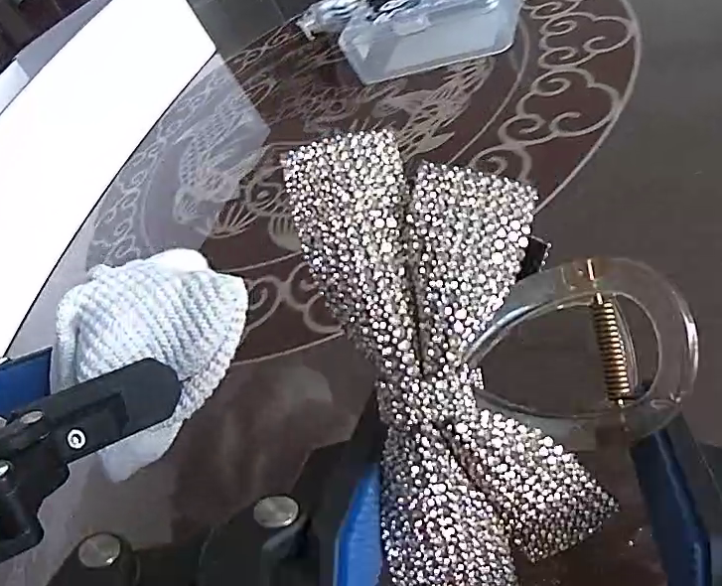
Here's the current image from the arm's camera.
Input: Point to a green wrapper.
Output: not found
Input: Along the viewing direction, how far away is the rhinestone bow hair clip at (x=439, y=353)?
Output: 92 mm
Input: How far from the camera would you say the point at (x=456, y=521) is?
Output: 92 mm
